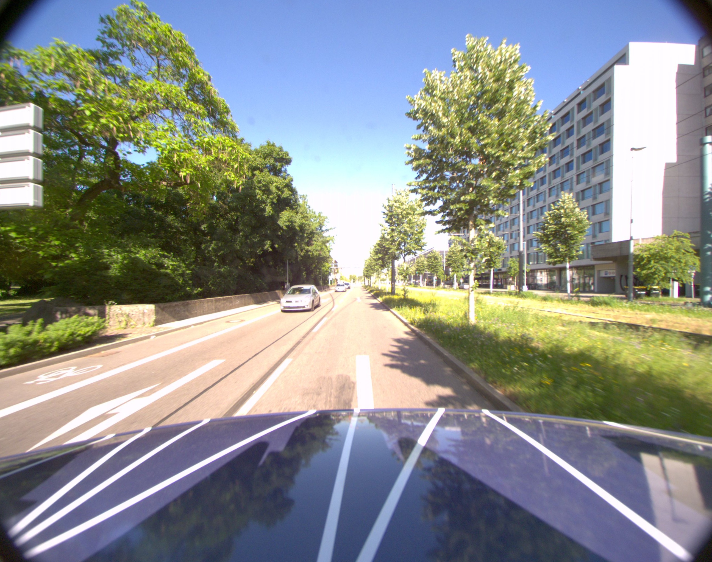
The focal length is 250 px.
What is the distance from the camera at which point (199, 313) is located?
38.0 ft

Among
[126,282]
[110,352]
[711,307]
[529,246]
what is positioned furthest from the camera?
[529,246]

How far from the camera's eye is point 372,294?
29.6 m

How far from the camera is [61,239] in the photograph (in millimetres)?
9841

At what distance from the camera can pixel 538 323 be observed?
824 centimetres

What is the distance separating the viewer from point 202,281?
14925 mm

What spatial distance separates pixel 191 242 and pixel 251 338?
1445cm

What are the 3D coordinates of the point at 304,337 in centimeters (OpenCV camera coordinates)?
(-162, 167, 771)

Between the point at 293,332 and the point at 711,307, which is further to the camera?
the point at 293,332

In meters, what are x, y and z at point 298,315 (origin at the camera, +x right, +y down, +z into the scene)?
(-2.96, 1.63, 12.62)

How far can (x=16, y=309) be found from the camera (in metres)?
15.8

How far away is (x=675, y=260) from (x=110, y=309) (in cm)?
4056

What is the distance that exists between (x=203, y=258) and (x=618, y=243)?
4536 centimetres

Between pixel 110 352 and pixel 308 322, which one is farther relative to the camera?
pixel 308 322

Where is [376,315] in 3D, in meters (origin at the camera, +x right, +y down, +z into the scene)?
(0.90, 1.52, 12.01)

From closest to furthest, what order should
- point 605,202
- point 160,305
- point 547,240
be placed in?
point 160,305
point 547,240
point 605,202

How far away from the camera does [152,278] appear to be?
10.3m

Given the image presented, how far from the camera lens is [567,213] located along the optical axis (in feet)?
54.6

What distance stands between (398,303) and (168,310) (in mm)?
10962

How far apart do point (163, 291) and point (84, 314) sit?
8.99 ft

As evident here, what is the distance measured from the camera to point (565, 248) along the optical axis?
16839mm

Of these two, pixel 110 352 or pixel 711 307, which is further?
pixel 110 352

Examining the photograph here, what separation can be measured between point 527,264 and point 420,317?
53196 mm
